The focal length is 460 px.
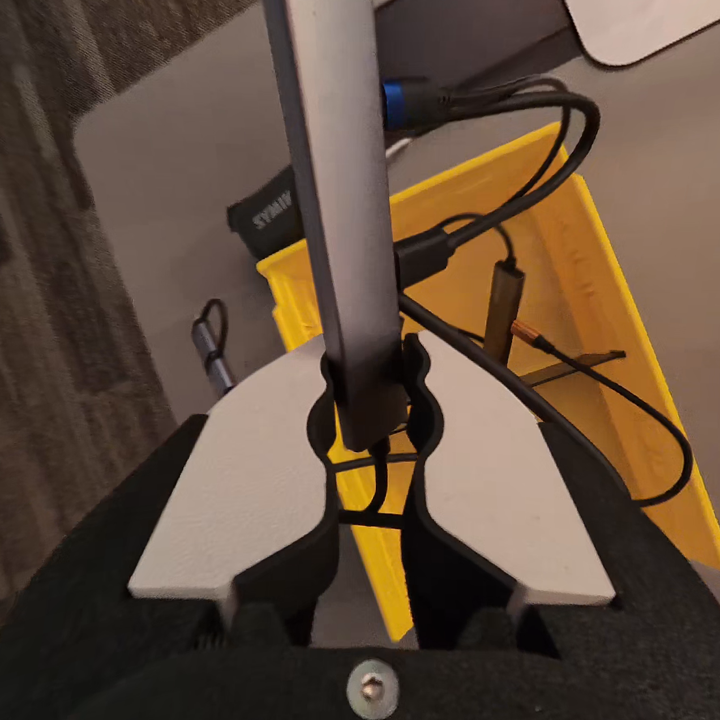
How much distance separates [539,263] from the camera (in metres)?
0.363

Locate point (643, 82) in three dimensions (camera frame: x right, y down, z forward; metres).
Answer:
(0.214, -0.206, 0.338)

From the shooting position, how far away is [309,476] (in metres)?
0.080

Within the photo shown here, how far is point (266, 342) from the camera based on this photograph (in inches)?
17.22

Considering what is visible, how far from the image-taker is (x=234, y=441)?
3.48 inches

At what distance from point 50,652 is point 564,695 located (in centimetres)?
6.0

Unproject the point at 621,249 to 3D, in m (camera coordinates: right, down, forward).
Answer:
(0.204, -0.084, 0.347)

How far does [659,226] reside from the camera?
0.339m

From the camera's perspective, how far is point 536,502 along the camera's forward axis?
0.074 metres

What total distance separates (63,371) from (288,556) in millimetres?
1660

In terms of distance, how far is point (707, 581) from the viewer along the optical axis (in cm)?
33.8

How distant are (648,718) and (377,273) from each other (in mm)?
87

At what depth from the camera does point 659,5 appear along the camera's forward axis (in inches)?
12.96

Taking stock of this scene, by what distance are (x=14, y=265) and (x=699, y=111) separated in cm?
177.6

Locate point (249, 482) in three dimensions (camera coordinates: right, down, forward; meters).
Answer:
(-0.019, 0.022, 0.079)

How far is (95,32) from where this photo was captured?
1356mm
